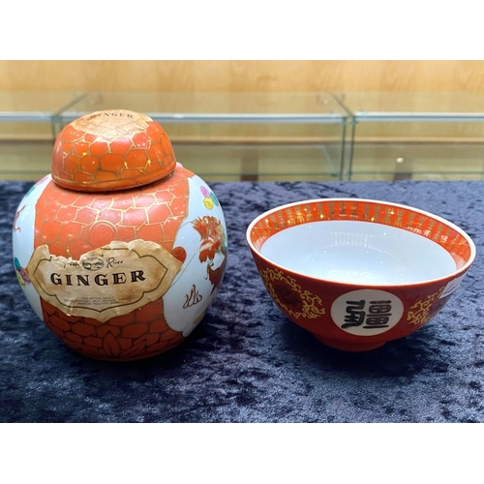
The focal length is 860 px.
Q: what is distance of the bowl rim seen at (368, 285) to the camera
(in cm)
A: Roughly 50 cm
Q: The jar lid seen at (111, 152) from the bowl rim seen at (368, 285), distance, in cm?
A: Roughly 17 cm
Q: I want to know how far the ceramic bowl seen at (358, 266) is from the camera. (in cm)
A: Roughly 62 cm
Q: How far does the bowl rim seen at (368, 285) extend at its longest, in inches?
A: Roughly 5 in
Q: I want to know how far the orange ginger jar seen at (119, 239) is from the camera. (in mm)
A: Roughly 507 mm
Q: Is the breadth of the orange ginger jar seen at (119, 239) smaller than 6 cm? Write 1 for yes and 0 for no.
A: 0
